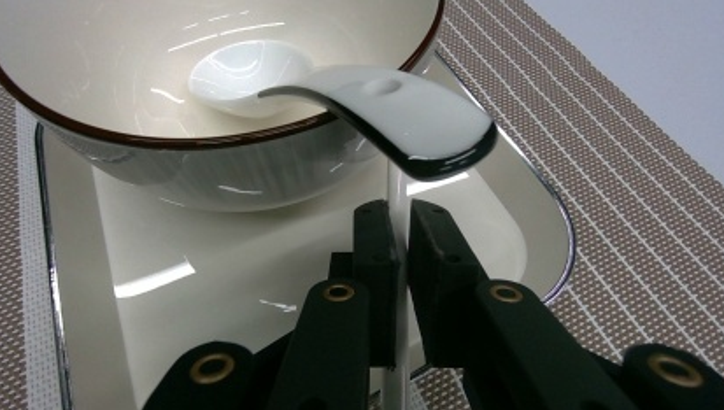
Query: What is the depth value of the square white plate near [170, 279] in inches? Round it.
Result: Roughly 5 in.
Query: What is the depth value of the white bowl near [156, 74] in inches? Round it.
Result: Roughly 5 in.
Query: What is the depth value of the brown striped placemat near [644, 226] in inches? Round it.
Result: Roughly 6 in.
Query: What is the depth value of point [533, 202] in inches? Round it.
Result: Roughly 5 in.
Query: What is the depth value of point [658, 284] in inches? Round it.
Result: Roughly 5 in.
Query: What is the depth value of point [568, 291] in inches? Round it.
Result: Roughly 5 in.
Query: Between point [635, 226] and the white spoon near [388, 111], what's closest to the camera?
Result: The white spoon near [388, 111].
